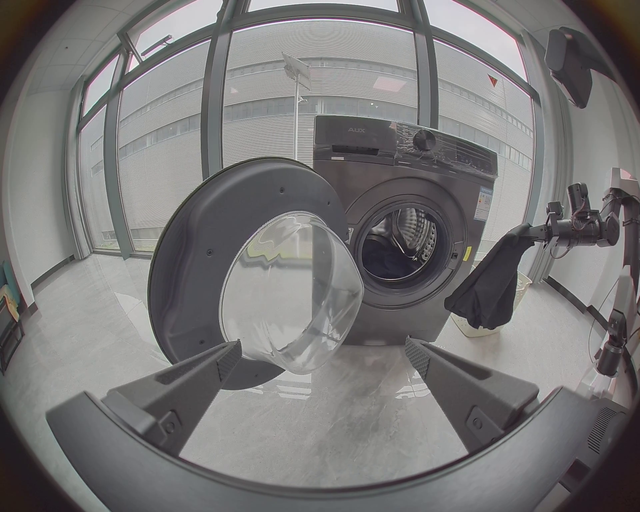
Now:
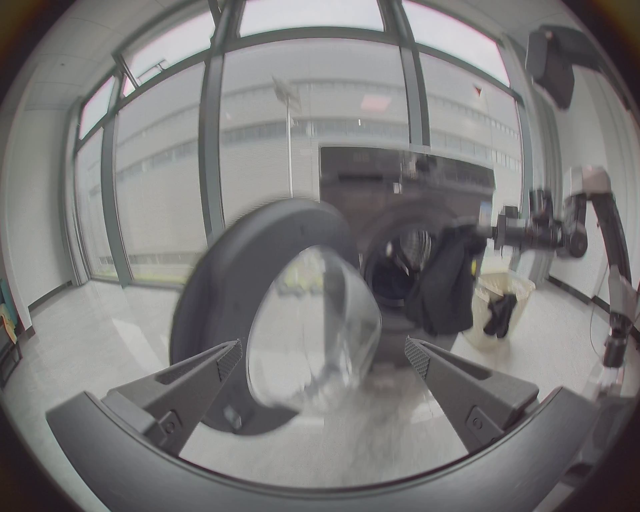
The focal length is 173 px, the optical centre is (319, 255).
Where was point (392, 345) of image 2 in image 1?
[381, 321]
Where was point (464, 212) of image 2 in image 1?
[463, 195]
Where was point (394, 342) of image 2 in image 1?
[382, 318]
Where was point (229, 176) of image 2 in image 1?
[232, 150]
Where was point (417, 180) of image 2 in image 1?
[414, 157]
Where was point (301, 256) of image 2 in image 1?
[282, 217]
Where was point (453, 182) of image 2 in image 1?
[453, 163]
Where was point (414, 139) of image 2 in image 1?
[422, 122]
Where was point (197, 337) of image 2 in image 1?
[170, 278]
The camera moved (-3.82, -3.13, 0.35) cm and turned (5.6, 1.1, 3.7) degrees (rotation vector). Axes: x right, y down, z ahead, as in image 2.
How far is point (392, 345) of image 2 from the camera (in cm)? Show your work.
Match in image 1: (381, 321)
Lens distortion: too large to triangulate
Depth by eye ~ 60.0 cm
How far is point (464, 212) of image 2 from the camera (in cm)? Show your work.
Match in image 1: (463, 195)
Lens distortion: too large to triangulate
Depth by eye ~ 42.6 cm
